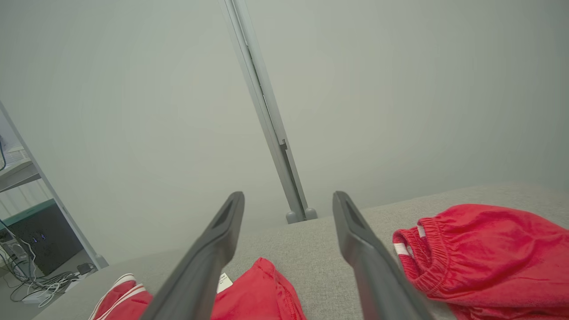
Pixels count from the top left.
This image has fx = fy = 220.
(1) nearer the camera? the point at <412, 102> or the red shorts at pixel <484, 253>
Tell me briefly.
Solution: Should be the red shorts at pixel <484, 253>.
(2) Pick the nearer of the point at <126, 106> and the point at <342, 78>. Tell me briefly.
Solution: The nearer one is the point at <342, 78>.
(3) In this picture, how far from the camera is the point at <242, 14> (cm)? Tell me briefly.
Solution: The point at <242, 14> sits about 61.1 cm away.
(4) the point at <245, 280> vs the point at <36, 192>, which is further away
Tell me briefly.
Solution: The point at <36, 192> is farther.
